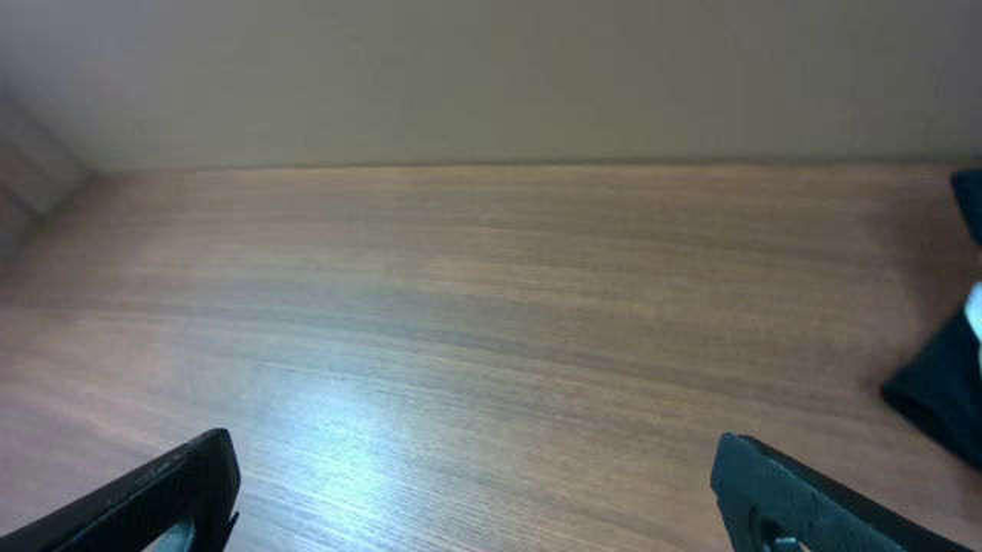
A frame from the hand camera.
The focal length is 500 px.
**The gripper needs to line up with the black cloth at (932,390); what side-to-side move does that take? Round it.**
25 cm to the right

**How far is the black cloth at (932,390) beyond where the jaws currently end, along the gripper axis? Round it.**
approx. 16 cm

